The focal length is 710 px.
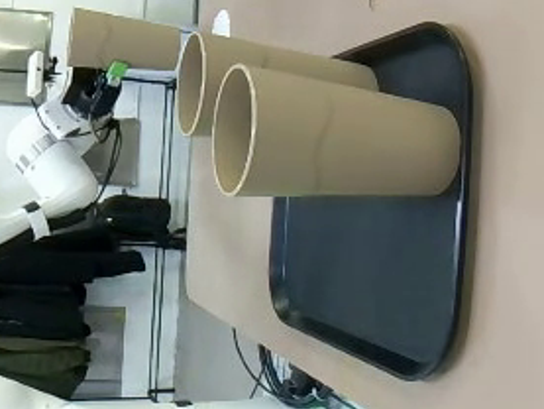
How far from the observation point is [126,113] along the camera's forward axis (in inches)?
168.30

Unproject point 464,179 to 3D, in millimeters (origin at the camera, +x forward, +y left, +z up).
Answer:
(473, -131, 18)

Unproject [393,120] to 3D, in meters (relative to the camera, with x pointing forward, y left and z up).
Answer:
(0.466, -0.081, 0.056)

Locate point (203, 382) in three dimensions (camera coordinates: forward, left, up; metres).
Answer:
(3.893, 0.377, -0.995)

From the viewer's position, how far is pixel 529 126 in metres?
0.426

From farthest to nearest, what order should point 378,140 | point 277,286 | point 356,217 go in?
point 277,286
point 356,217
point 378,140

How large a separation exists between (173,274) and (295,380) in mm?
3387

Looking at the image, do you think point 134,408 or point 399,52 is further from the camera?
point 134,408

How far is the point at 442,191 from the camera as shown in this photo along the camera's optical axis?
505 mm

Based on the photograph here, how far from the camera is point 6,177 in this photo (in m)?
4.010

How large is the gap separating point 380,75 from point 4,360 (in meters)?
3.636

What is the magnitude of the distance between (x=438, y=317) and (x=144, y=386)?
13.257ft

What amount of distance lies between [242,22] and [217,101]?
0.499 meters

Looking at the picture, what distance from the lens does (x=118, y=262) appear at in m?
3.972

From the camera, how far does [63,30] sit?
13.363 feet

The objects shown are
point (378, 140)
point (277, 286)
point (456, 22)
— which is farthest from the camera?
point (277, 286)

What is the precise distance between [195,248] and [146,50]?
32.9cm

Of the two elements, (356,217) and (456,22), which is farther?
(356,217)

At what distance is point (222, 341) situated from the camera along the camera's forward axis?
3592 mm

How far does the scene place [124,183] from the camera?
14.118ft

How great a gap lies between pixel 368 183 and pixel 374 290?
148mm

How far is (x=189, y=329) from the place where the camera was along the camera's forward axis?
164.21 inches
